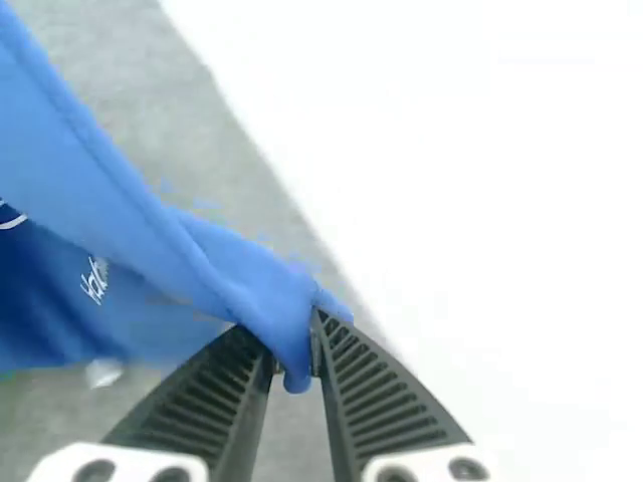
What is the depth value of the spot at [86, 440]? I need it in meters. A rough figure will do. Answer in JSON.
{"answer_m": 0.32}

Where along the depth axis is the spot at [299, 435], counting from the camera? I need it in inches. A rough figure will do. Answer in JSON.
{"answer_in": 16}

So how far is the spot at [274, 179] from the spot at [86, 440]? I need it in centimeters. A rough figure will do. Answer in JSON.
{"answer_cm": 31}

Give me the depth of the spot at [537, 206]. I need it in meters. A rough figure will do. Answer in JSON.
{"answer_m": 0.40}

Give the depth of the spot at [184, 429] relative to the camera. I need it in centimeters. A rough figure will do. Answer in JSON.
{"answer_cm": 8}

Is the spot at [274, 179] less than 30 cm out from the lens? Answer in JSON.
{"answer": false}

